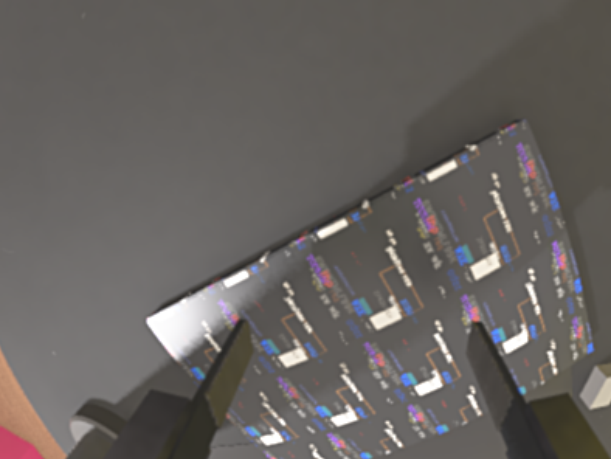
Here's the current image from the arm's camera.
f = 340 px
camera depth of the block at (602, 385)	5.7 in
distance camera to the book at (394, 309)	5.9 in
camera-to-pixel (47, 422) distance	10.6 in
